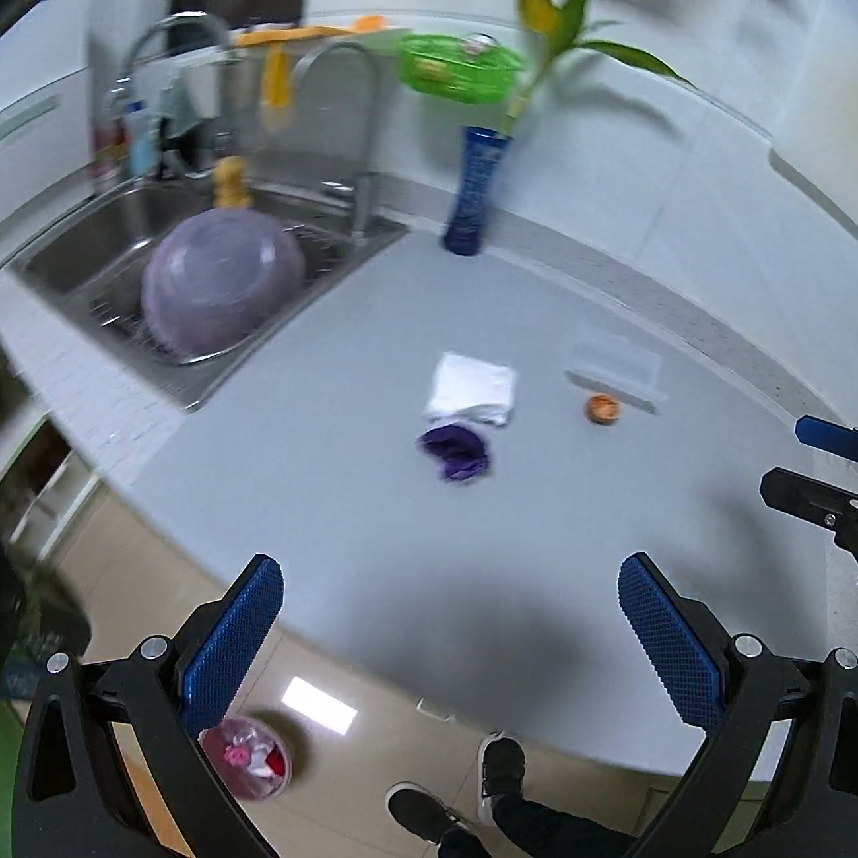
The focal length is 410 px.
To avoid crossing, the arm entering from the image's right edge should take which object, the folded white tissue or the small orange cap at (604, 410)?
=> the small orange cap
Excluding the object nearer the right edge of the view, which one remains, the blue vase or the small orange cap at (604, 410)?
=> the blue vase
